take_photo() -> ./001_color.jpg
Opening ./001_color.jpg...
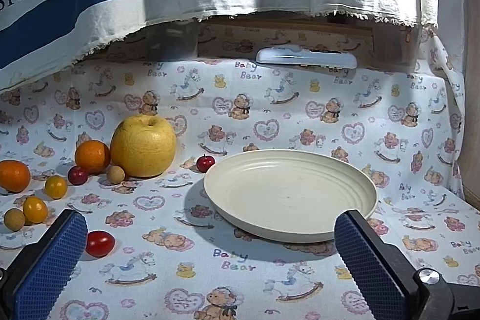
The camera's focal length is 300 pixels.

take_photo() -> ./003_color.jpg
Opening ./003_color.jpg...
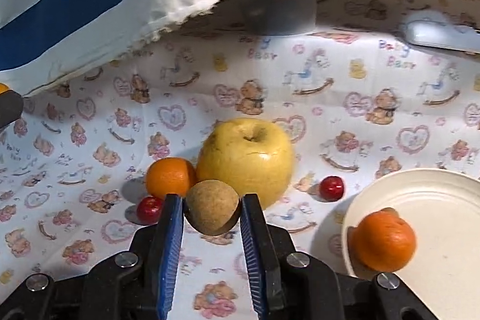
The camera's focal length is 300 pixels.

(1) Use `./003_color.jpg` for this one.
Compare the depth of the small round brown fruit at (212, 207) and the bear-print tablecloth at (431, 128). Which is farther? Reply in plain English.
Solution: The bear-print tablecloth.
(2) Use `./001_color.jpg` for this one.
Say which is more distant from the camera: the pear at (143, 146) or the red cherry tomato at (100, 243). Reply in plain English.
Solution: The pear is the more distant one.
